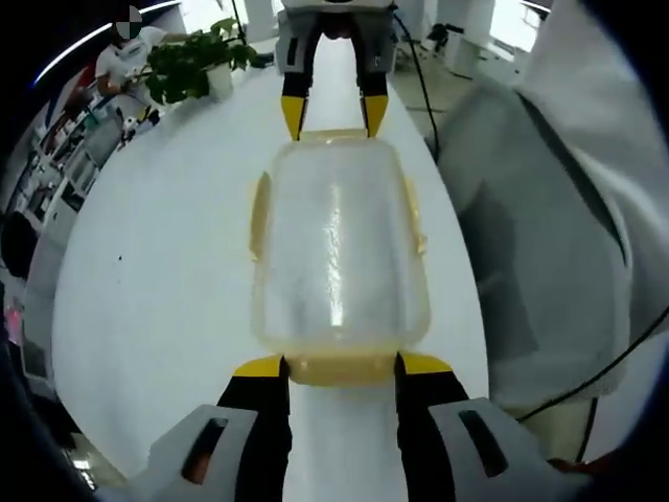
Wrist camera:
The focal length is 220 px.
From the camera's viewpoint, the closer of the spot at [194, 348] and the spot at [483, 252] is the spot at [194, 348].
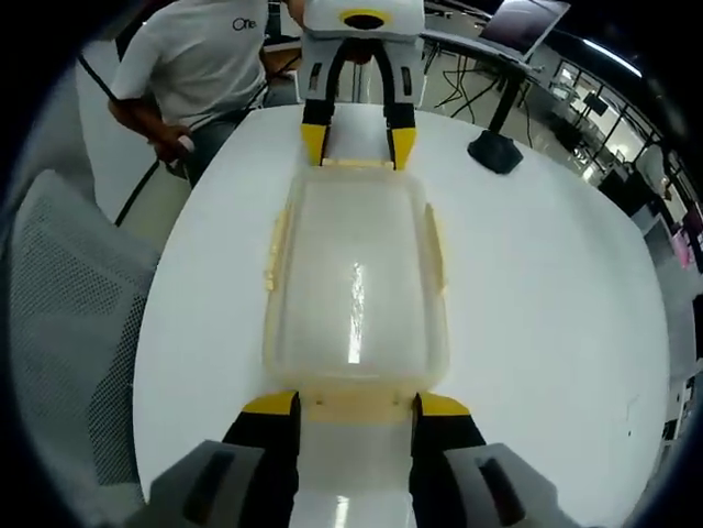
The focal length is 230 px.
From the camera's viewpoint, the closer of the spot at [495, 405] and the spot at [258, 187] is the spot at [495, 405].
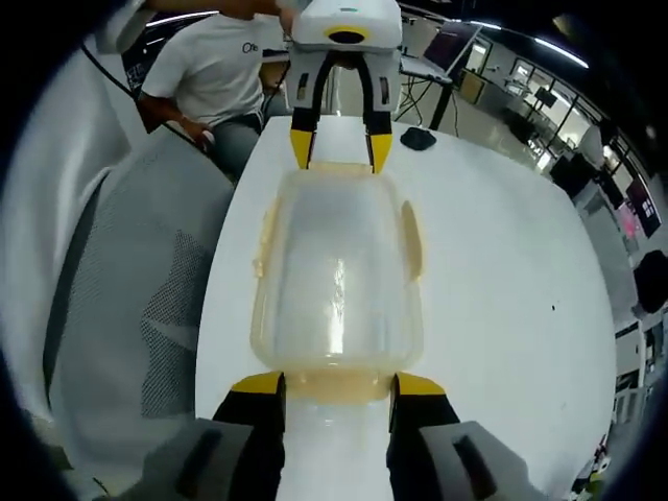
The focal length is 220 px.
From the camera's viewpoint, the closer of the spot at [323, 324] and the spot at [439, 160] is the spot at [323, 324].
